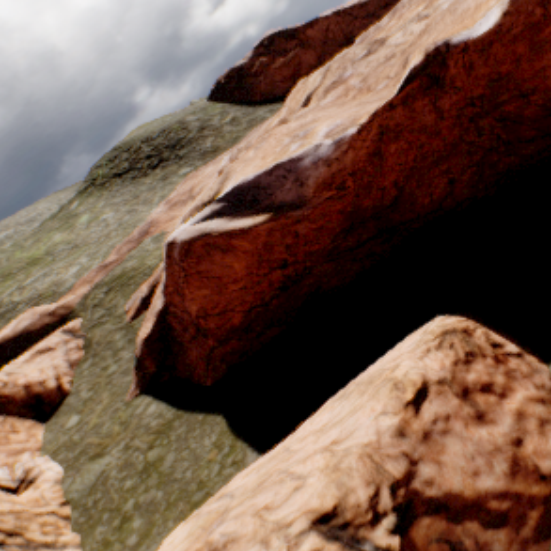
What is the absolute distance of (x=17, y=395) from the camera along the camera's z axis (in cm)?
3025

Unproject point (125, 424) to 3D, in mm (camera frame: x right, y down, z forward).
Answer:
(-5440, 5606, 25431)

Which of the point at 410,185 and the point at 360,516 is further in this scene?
the point at 410,185

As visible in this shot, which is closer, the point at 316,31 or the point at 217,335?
the point at 217,335

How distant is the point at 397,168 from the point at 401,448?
437 inches

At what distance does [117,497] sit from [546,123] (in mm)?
19928

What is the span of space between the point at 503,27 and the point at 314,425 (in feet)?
44.7

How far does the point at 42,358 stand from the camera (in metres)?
32.7

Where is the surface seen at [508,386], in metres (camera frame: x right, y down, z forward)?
(5.78, 2.74, 14.21)

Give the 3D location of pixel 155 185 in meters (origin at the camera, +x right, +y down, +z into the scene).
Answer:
(-10.04, -8.22, 56.33)

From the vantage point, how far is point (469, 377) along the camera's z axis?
14.4 meters

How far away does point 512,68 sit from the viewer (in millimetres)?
18944

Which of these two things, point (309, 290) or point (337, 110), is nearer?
point (309, 290)

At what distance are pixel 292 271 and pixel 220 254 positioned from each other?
280cm

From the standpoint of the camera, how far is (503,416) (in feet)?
44.3

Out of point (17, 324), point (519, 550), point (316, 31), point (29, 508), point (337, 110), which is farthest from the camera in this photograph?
point (316, 31)

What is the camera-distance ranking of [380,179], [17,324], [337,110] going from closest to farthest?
[380,179] < [337,110] < [17,324]

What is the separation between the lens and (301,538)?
11493 mm

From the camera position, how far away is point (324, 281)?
77.3 ft

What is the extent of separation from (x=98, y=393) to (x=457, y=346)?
1862cm

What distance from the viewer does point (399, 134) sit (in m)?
20.1

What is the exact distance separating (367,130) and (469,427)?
10.5m

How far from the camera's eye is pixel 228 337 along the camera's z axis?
23562mm
